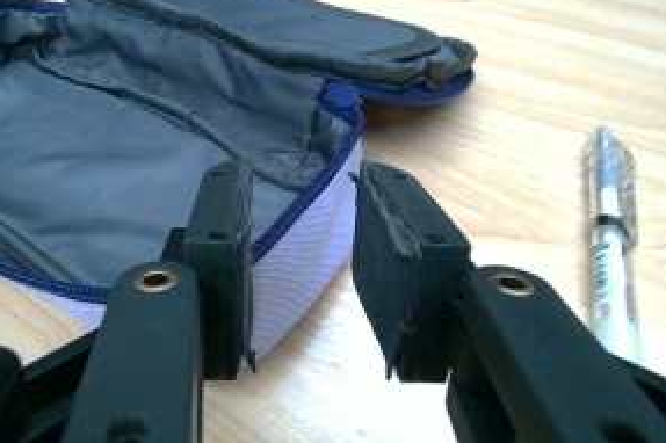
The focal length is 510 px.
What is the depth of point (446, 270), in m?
0.075
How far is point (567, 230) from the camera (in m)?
0.185
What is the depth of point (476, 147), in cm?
21.5
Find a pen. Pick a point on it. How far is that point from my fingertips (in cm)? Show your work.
Where the fingertips would meet: pixel (303, 217), depth ≈ 11.2 cm
Pen: pixel (611, 158), depth ≈ 19.6 cm
Forward = object depth - fingertip depth = 19.6 - 11.2 = 8.4 cm
Right of the fingertips ≈ 12.7 cm
Down from the fingertips ≈ -1.8 cm
Straight-line distance = √(forward² + right² + down²) = √(8.4² + 12.7² + (-1.8)²) = 15.3 cm
